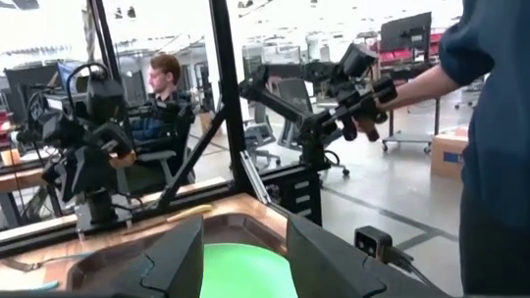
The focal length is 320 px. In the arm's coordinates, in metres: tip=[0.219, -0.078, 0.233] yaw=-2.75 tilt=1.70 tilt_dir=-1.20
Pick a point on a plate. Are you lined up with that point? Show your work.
Plate: at (243, 290)
Going straight down, the gripper lands: below the image
Offset right in the image ≈ -0.016 m
Offset up in the image ≈ 0.302 m
Image right, in the arm's axes = (cos(yaw), sin(yaw)) = (cos(-2.75), sin(-2.75)) = (-0.924, -0.382)
Image up, in the arm's axes = (-sin(yaw), cos(yaw)) = (0.382, -0.924)
Move = offset right × image right + offset up × image up = -0.016 × (-0.924, -0.382) + 0.302 × (0.382, -0.924) = (0.130, -0.273) m
Target = tip + move = (0.219, -0.078) + (0.130, -0.273) = (0.349, -0.351) m
Length of the move = √(0.130² + (-0.273)²) = 0.302 m
Lined up (within 0.02 m)? 0.302 ≥ 0.02, so no
